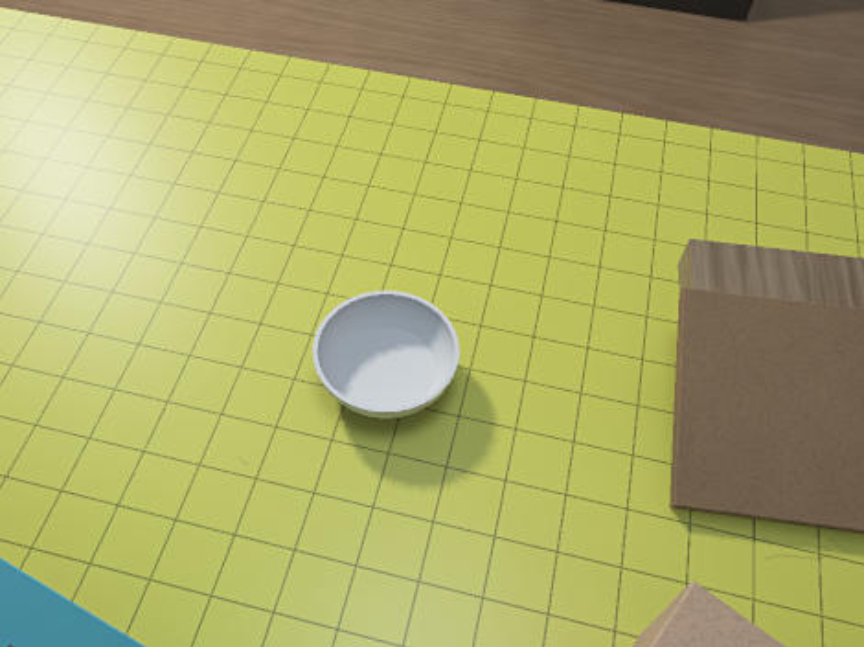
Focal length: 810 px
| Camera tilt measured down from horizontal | 54° |
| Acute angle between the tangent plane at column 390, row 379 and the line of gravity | 90° |
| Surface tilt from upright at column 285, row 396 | 90° |
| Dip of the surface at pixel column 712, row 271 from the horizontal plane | 0° |
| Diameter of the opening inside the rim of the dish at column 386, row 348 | 6 centimeters |
